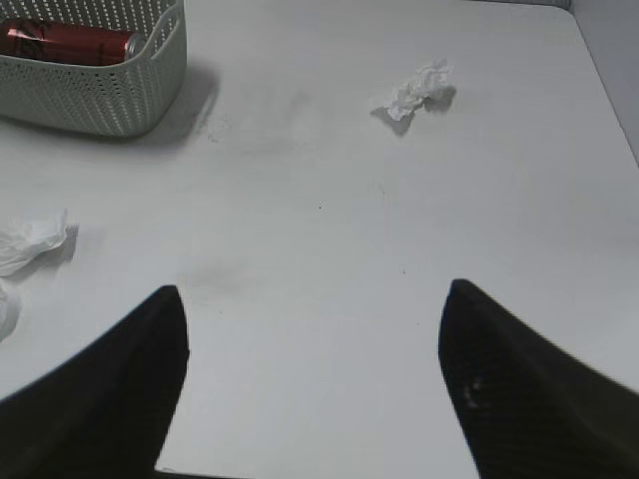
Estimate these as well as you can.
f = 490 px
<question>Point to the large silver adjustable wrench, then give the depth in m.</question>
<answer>I'd need a view that shows the large silver adjustable wrench, and this one doesn't.</answer>
<question>Let me check the distance from the spot at (158, 232) to the spot at (39, 355). I need it in m. A rough figure will do.</question>
<answer>0.12 m</answer>
<question>Where in the image can you see the basket?</question>
<answer>(100, 94)</answer>
<question>Depth-wise, the spot at (295, 156) or the spot at (205, 37): which comes first?</question>
<answer>the spot at (295, 156)</answer>
